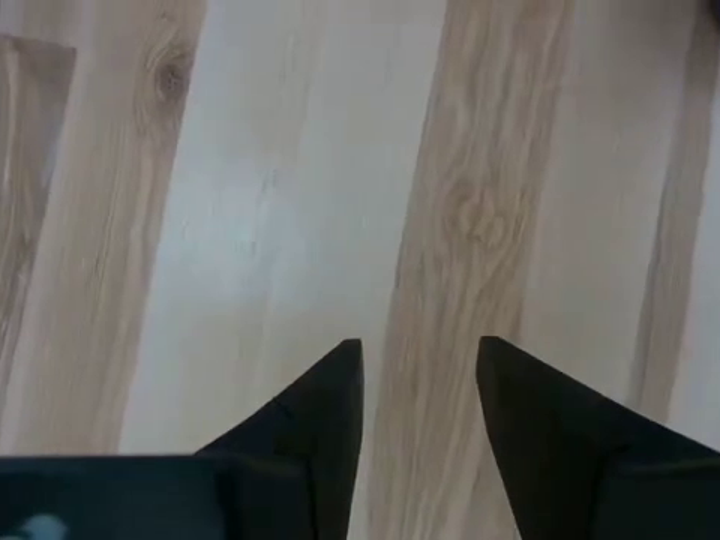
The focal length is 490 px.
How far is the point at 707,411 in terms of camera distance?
168mm

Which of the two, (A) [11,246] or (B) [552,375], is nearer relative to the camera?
(B) [552,375]

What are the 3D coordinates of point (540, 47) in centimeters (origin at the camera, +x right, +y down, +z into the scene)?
(6.6, -8.1, 17.5)

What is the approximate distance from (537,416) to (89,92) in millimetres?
188

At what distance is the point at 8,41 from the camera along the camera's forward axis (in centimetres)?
18.2

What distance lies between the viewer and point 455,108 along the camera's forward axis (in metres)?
0.17

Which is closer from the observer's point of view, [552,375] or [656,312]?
[552,375]

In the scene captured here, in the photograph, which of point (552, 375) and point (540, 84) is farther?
point (540, 84)

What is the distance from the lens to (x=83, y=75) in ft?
0.59

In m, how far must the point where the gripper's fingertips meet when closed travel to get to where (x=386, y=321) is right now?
0.07

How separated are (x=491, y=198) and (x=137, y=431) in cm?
15.3

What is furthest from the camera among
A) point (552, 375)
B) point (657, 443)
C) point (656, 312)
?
point (656, 312)

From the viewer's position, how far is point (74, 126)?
0.18 m

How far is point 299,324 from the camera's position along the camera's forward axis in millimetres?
175

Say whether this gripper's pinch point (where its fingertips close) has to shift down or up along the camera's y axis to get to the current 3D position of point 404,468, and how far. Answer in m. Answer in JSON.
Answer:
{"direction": "down", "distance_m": 0.051}

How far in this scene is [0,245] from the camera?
18.0 cm

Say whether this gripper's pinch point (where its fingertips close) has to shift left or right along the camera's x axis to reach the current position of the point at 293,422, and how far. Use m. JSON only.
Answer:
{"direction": "left", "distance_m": 0.023}

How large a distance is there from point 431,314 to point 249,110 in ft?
0.32

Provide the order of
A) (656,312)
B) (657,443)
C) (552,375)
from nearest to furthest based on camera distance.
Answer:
(657,443)
(552,375)
(656,312)

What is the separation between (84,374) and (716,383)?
228 millimetres

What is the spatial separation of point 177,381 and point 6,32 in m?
0.14

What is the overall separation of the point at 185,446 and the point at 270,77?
0.14 metres

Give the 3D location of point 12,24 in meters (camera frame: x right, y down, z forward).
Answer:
(-0.128, -0.091, 0.182)

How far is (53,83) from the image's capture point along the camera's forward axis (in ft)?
0.59

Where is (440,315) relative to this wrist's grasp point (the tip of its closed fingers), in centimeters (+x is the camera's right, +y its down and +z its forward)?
(1.5, -0.4, 6.4)

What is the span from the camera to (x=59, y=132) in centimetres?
18.1

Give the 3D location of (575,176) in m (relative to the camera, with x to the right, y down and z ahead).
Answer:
(0.078, -0.034, 0.173)
